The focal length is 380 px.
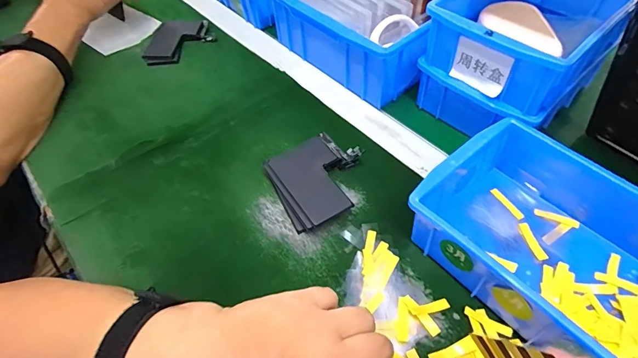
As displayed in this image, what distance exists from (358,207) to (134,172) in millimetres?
231

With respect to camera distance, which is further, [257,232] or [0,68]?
[0,68]

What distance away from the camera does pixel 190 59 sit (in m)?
0.520

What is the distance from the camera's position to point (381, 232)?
337 millimetres

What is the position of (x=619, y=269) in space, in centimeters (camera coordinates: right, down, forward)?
(23.4, 7.0, 29.6)

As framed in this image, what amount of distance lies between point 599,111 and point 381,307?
28.3cm

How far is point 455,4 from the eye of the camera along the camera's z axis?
0.373 m

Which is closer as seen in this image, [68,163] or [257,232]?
[257,232]

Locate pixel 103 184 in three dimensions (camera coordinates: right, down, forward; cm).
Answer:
(-21.6, 0.5, 38.2)

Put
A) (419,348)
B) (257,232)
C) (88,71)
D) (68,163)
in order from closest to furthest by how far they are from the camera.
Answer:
(419,348) → (257,232) → (68,163) → (88,71)

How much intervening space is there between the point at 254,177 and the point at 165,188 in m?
0.090

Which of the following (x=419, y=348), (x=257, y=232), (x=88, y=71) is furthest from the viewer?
(x=88, y=71)

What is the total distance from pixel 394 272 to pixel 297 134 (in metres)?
0.190

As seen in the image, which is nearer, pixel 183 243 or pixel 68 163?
pixel 183 243

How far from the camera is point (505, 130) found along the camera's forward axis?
32.8 cm

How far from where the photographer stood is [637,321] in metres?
0.268

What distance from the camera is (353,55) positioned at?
41.1cm

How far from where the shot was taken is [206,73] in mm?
502

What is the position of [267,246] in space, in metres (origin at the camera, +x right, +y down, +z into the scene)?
(-0.045, 0.060, 0.334)

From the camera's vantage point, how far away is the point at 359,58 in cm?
41.0

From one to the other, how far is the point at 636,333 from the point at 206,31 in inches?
22.59

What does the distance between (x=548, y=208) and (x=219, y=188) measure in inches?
12.03

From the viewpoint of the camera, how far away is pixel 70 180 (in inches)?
15.29
